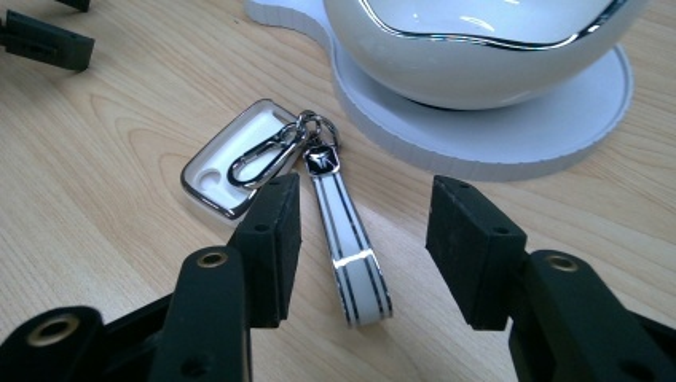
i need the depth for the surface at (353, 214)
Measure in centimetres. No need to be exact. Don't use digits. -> fifteen centimetres
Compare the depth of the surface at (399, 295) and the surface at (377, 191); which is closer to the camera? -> the surface at (399, 295)
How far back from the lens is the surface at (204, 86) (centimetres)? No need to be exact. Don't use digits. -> twenty-two centimetres
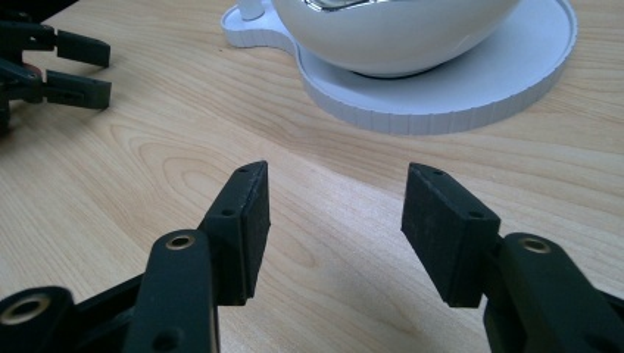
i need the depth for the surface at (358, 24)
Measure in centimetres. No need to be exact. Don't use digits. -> fourteen centimetres
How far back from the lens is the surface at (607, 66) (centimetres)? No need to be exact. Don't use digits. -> seventeen centimetres
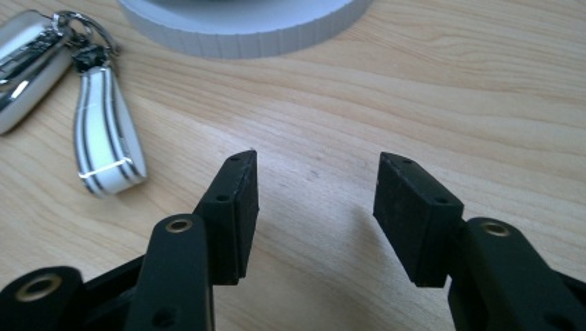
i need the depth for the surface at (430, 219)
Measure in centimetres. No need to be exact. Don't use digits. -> seven centimetres
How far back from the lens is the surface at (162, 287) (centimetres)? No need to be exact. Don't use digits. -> five centimetres
